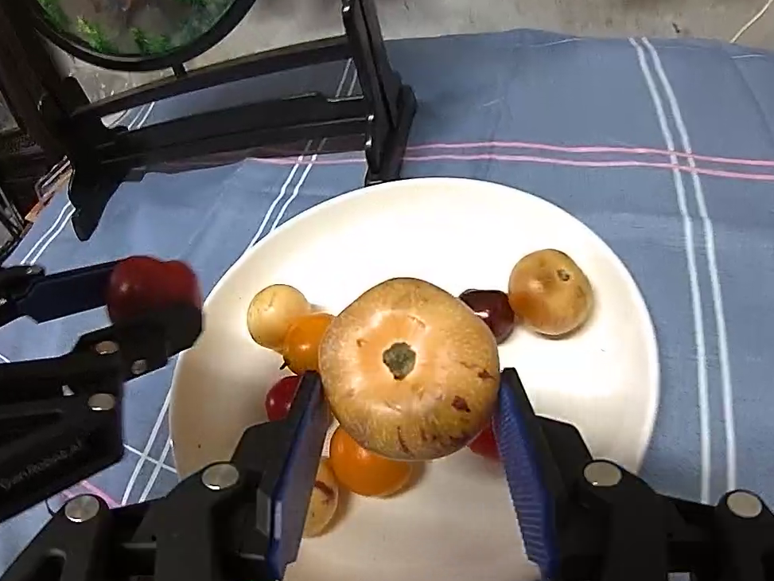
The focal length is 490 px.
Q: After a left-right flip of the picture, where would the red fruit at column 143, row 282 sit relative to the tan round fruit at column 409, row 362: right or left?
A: Right.
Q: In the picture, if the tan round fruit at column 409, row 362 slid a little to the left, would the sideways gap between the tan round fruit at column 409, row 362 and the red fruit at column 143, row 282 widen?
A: No.
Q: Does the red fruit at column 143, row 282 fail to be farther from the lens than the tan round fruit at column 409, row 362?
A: No.
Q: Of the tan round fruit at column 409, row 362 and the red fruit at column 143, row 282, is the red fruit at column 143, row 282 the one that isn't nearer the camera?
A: Yes.
